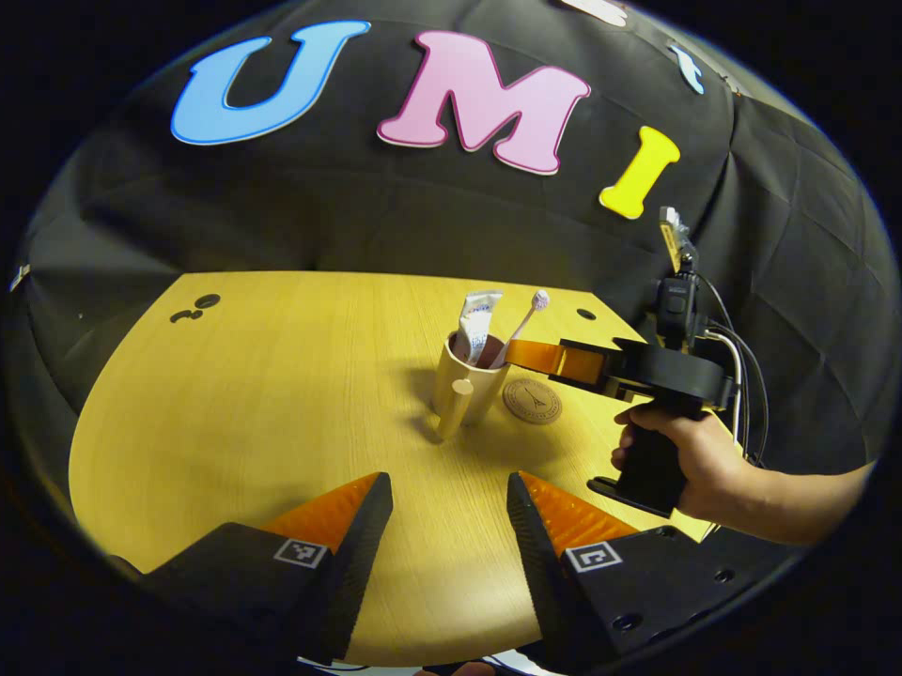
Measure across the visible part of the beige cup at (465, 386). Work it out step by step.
Actual size ≈ 7.4 cm
Edges: (435, 381), (499, 392)
Apparent size = sqrt((499 - 435)^2 + (392 - 381)^2) = 65 px
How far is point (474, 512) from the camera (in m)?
0.263
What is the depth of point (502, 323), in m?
0.572
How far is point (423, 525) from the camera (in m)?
0.241
